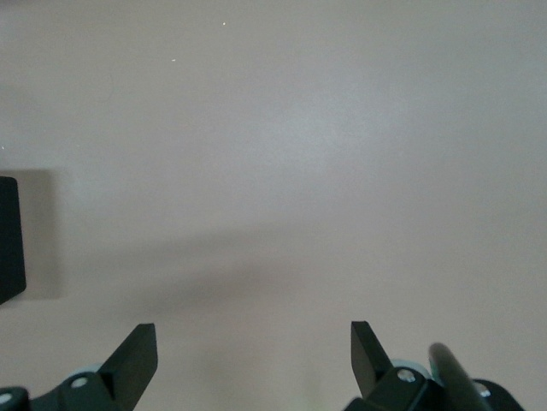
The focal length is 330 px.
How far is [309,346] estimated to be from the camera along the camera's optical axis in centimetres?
65.9

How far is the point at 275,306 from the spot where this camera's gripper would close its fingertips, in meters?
0.506

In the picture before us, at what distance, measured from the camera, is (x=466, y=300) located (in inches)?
25.63

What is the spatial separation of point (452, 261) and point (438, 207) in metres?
0.111

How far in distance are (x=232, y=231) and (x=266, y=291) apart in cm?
13.5

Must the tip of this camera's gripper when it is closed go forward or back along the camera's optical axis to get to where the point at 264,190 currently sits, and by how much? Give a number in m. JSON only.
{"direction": "forward", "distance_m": 0.465}

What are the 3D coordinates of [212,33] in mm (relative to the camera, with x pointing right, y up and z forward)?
(-116, 316, 601)

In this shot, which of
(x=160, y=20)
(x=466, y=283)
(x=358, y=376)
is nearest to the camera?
(x=358, y=376)

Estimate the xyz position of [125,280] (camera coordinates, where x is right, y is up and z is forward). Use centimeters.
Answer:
(-29.5, -14.4, 64.5)

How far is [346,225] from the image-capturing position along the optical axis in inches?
25.05

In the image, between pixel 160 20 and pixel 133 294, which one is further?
pixel 133 294

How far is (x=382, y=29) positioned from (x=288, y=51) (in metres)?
0.177

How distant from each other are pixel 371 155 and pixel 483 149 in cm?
21.4

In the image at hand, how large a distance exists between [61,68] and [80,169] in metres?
0.186

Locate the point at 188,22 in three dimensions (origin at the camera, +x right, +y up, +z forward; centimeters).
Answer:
(-15.9, 33.6, 59.9)

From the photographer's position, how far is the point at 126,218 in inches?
24.95

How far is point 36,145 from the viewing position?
0.619m

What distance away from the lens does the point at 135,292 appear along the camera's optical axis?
64.8 cm

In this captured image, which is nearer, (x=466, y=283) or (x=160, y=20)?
(x=160, y=20)

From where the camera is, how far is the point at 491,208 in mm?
634

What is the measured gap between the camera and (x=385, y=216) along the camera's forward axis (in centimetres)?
63.5

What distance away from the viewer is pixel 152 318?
65.3cm

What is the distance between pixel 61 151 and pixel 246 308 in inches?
18.22

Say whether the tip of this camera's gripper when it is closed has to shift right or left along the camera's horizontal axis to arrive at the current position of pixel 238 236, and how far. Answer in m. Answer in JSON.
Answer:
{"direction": "left", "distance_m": 0.060}

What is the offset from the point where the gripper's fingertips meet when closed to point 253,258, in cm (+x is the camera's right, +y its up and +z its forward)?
(-3.2, -3.9, 47.8)

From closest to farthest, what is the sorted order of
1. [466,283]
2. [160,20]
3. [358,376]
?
1. [358,376]
2. [160,20]
3. [466,283]

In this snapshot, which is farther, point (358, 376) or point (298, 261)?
point (298, 261)
